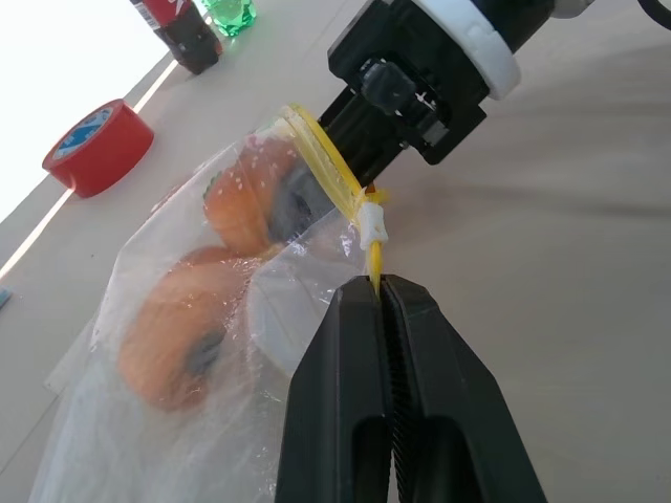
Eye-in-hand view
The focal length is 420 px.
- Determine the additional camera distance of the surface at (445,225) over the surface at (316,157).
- 4.2 centimeters
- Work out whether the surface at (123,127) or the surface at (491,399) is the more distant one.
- The surface at (123,127)
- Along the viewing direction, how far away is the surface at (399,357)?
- 7.0 centimeters
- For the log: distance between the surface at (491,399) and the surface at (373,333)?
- 2.1 centimeters
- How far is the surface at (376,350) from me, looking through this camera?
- 6.8 centimeters
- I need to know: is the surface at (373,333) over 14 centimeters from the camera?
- No
